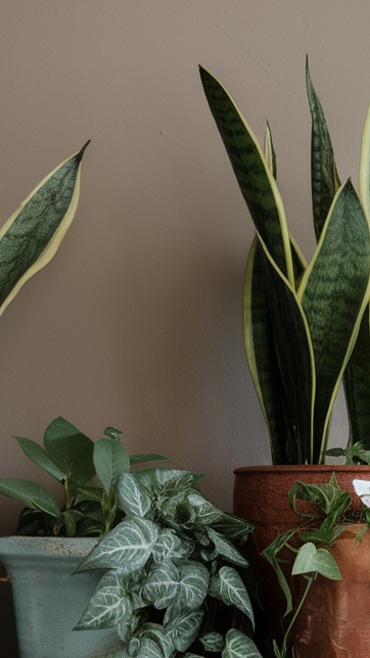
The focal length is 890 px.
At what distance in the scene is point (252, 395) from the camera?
38.7 inches

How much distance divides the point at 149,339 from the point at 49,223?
0.19m

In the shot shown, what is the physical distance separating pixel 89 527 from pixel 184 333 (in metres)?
0.31

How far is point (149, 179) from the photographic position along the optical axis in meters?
1.04

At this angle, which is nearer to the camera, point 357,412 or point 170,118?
point 357,412

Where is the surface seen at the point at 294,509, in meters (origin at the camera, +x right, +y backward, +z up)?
(0.09, -0.68, -0.14)

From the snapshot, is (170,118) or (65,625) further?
(170,118)

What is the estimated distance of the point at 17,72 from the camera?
1.07 metres

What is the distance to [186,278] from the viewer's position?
1.01m

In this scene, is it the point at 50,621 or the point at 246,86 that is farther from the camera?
the point at 246,86

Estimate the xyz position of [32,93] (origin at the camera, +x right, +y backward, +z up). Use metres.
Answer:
(-0.17, -1.07, 0.27)

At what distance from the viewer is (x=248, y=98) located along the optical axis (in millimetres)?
1044

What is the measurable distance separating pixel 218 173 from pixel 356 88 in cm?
18

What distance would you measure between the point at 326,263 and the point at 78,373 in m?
0.34

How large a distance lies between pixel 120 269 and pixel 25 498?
37cm

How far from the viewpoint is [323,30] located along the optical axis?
1054 millimetres

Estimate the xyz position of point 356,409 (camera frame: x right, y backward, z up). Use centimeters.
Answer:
(16, -83, -8)

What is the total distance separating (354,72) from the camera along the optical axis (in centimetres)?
104

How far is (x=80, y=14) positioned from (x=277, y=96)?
0.81 ft

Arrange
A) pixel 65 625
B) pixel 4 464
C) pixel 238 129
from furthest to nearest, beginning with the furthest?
pixel 4 464 > pixel 238 129 > pixel 65 625

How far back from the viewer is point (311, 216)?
3.29 feet

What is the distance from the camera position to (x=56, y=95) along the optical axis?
107 cm

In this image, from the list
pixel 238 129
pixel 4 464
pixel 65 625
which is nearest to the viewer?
pixel 65 625
